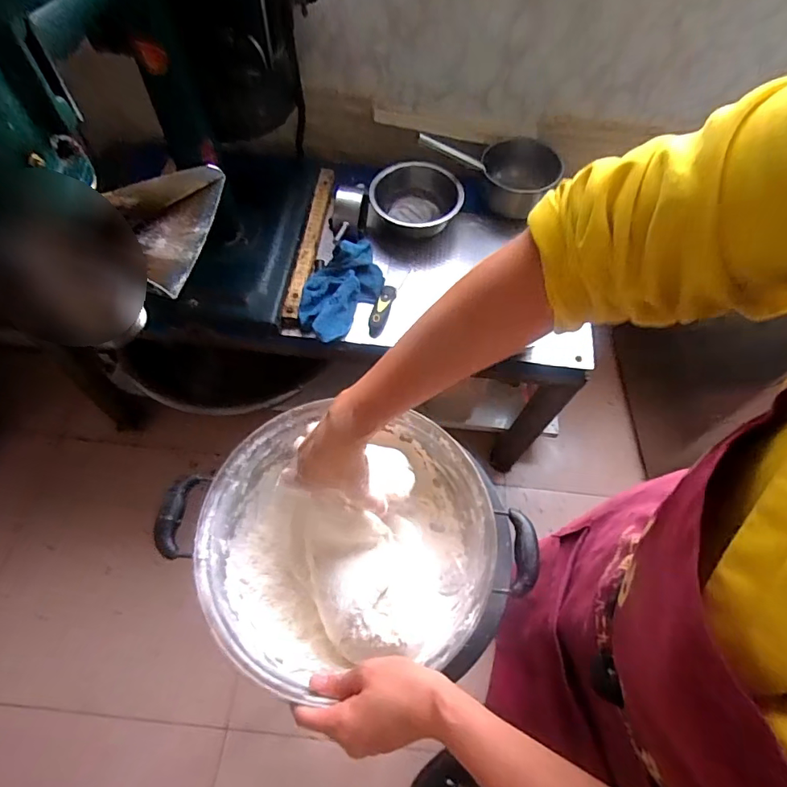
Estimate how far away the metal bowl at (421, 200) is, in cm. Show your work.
Edge pixels: (368, 200), (464, 200)
True size ≈ 19.8 cm
Apparent size = 464 − 368 = 96 px
Focal length ≈ 490 px
Distance from the camera = focal length × true size / apparent size = 490 × 19.8 / 96 = 101.1 cm
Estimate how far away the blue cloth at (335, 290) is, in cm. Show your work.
Edge pixels: (371, 244), (301, 329)
True size ≈ 20.4 cm
Apparent size = √((371 − 301)² + (329 − 244)²) = 110 px
Distance from the camera = focal length × true size / apparent size = 490 × 20.4 / 110 = 90.9 cm
